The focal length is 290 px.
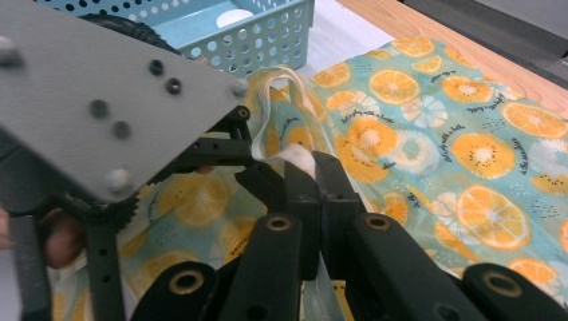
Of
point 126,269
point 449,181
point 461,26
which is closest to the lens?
point 126,269

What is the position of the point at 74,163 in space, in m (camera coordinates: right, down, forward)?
(-0.057, 0.001, 0.079)

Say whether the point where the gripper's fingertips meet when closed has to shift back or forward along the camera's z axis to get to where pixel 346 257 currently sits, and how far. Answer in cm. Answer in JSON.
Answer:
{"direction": "back", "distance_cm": 3.4}

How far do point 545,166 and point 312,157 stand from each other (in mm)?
234

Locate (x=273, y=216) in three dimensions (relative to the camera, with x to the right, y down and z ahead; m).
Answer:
(-0.002, 0.014, 0.075)

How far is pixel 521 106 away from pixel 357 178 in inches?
7.03

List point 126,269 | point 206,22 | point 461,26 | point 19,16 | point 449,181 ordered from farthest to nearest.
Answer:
1. point 461,26
2. point 206,22
3. point 449,181
4. point 126,269
5. point 19,16

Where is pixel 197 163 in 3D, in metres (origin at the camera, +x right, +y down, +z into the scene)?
(-0.044, 0.002, 0.148)

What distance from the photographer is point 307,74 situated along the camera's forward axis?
1.073 feet

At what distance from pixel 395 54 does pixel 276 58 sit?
0.138m

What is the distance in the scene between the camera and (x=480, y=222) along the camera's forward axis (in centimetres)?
21.8

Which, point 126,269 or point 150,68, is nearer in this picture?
point 150,68

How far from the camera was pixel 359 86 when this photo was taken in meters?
0.303

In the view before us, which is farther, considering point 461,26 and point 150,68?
point 461,26

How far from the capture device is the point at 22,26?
77 mm

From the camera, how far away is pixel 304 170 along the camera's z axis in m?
0.104

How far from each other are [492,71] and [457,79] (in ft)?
0.258

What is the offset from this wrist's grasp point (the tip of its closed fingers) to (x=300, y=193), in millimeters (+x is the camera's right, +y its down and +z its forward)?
(-4, 3, -27)

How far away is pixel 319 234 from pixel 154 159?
0.057 meters

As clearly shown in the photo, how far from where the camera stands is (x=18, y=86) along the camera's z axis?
0.244ft

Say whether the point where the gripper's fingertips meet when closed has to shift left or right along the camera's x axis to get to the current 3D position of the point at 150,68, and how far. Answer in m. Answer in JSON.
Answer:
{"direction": "left", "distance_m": 0.053}

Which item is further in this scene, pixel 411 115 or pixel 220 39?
pixel 411 115

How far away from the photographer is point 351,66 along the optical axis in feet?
1.054

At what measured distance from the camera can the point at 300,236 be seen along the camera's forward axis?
0.221 feet

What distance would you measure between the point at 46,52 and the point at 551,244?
29.8cm

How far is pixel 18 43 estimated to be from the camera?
0.249 ft

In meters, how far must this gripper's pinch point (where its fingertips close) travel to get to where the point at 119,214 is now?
0.080
